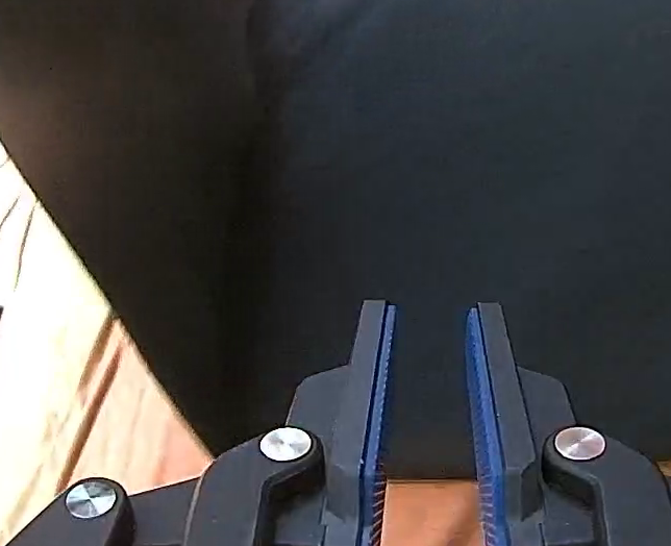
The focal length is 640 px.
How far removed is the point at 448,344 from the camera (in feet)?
0.815

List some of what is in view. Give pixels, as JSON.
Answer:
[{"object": "flat portion", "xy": [605, 123]}]

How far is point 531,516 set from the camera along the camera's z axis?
0.238 feet

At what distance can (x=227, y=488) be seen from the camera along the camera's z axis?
7.6cm

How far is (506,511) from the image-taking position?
0.074 metres

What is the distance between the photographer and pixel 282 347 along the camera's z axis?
11.19 inches

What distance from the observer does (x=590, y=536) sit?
0.068 meters

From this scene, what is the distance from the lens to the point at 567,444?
0.077 m

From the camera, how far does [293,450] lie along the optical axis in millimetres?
82
